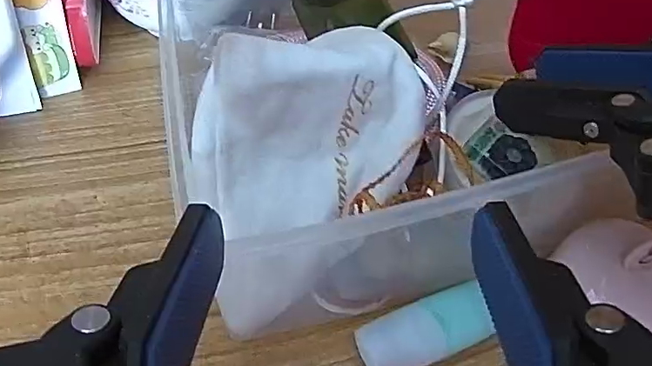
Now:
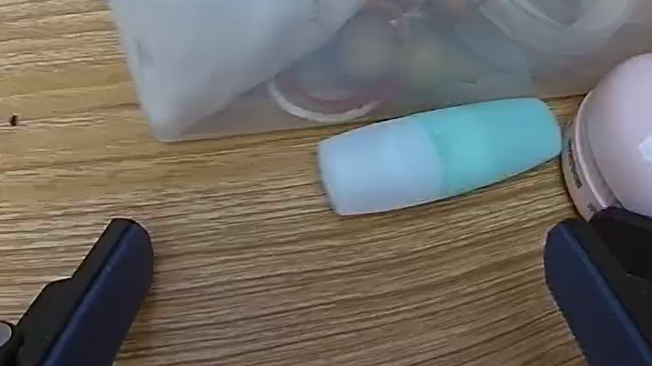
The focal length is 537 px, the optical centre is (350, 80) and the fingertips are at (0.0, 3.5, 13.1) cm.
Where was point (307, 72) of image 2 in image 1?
[339, 279]
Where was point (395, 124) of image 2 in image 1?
[407, 310]
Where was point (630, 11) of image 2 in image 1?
[575, 196]
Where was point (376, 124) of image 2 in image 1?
[393, 312]
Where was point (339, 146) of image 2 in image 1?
[370, 331]
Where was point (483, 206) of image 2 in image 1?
[477, 356]
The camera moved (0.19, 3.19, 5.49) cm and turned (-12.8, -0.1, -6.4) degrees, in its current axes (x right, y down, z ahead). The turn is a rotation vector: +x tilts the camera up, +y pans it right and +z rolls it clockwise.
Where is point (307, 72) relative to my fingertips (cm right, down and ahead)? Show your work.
In image 1: (339, 279)
Lens distortion: too large to triangulate
Estimated depth ≈ 12.3 cm
Right of the camera = (x - centre x) × depth / focal length = (307 - 350) × 12.3 / 537 = -1.0 cm
Down from the camera = (y - centre y) × depth / focal length = (72 - 80) × 12.3 / 537 = -0.2 cm
From the fingertips = (right, down, depth) - fingertips = (-1.0, -0.2, 12.3) - (0.0, 3.5, 13.1) = (-1.0, -3.7, -0.8) cm
Between the fingers? no
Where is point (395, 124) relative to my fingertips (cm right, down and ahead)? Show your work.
In image 1: (407, 310)
Lens distortion: too large to triangulate
Estimated depth ≈ 14.0 cm
Right of the camera = (x - centre x) × depth / focal length = (395 - 350) × 14.0 / 537 = 1.2 cm
Down from the camera = (y - centre y) × depth / focal length = (124 - 80) × 14.0 / 537 = 1.1 cm
From the fingertips = (right, down, depth) - fingertips = (1.2, 1.1, 14.0) - (0.0, 3.5, 13.1) = (1.2, -2.4, 0.9) cm
Between the fingers? no
